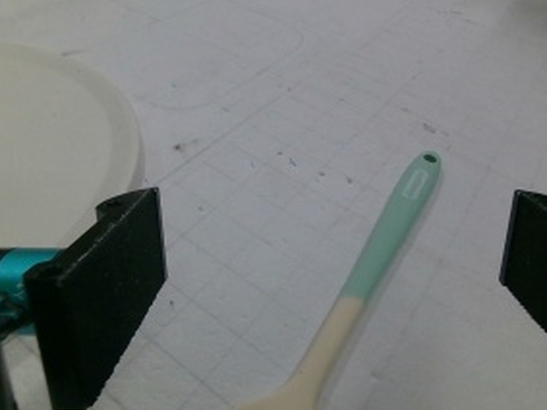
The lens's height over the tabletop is 14 centimeters.
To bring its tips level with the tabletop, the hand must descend 6 centimeters.
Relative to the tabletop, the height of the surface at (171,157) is 0 centimeters.
